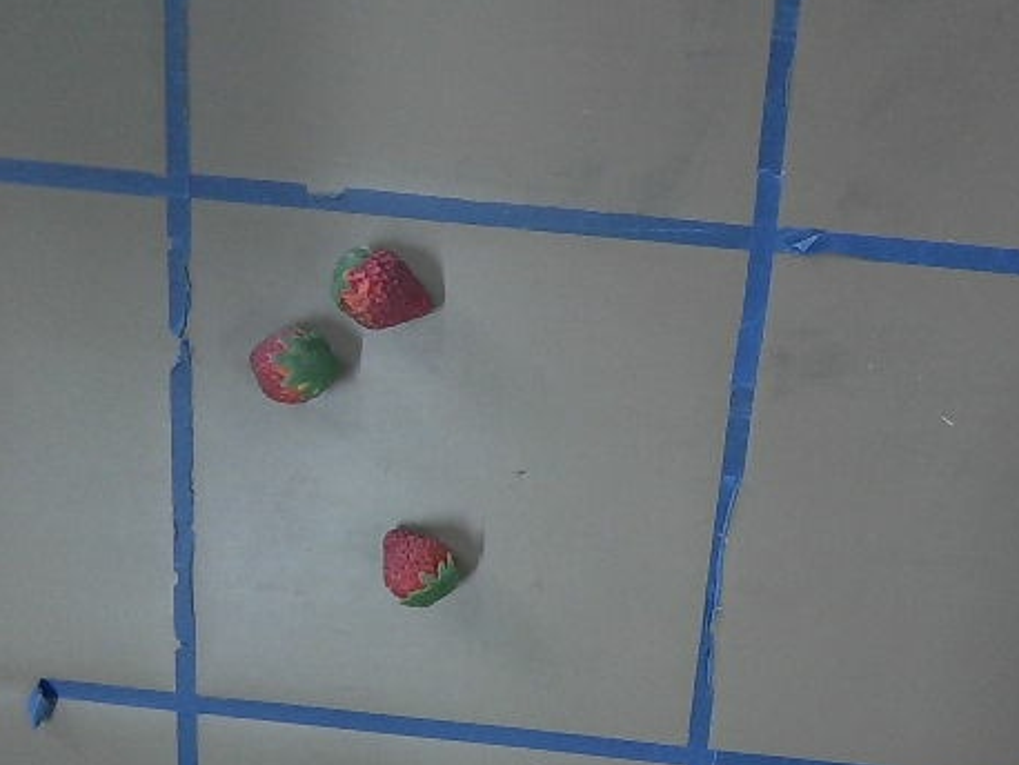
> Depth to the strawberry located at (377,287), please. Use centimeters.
40.8 cm
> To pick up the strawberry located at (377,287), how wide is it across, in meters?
0.034 m
